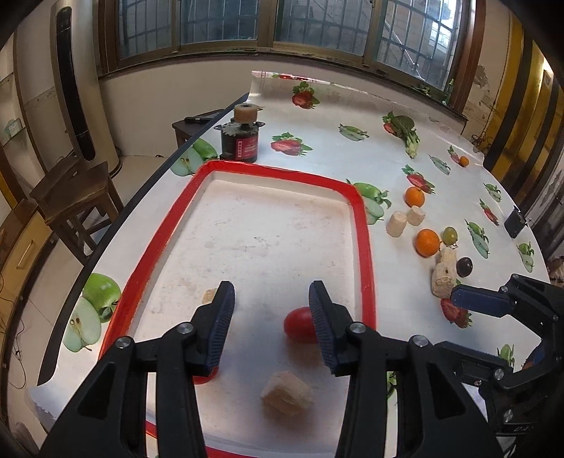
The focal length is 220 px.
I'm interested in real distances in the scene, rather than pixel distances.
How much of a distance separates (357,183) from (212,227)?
230 mm

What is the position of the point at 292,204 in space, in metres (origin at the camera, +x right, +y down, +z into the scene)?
(0.027, -0.033, 0.271)

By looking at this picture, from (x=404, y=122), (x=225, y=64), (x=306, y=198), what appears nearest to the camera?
(x=306, y=198)

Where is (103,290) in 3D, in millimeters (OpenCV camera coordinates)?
(-165, 59, 161)

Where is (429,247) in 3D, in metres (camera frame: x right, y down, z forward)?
(0.200, 0.021, 0.221)

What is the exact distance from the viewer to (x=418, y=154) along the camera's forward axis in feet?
1.459

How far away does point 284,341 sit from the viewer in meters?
0.166

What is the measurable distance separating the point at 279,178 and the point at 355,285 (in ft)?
0.534

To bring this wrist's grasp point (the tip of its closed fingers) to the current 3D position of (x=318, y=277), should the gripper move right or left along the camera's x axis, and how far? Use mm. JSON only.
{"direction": "right", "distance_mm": 47}

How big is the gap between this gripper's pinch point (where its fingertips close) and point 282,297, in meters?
0.068

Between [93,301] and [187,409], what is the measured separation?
0.188 meters

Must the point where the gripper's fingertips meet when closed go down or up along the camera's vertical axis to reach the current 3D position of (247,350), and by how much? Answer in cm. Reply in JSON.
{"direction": "down", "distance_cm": 6.2}

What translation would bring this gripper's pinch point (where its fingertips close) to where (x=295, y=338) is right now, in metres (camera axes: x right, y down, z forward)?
(0.019, 0.048, 0.022)

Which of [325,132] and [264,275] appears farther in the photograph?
[325,132]

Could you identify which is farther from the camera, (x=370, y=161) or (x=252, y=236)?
(x=370, y=161)

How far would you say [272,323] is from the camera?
175 millimetres

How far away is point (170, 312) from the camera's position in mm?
170

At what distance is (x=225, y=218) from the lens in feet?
0.811

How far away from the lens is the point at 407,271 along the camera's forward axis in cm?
22.2

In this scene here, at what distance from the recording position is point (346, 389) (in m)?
0.139

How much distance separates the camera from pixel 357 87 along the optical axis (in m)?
1.014

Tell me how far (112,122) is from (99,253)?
1991 mm

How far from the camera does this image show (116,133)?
1.485 m

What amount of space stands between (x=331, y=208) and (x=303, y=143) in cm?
18.0

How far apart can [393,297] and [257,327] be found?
14.6cm

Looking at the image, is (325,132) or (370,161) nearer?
(370,161)

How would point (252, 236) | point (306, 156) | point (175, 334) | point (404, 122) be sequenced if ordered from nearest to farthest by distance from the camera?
1. point (175, 334)
2. point (252, 236)
3. point (306, 156)
4. point (404, 122)
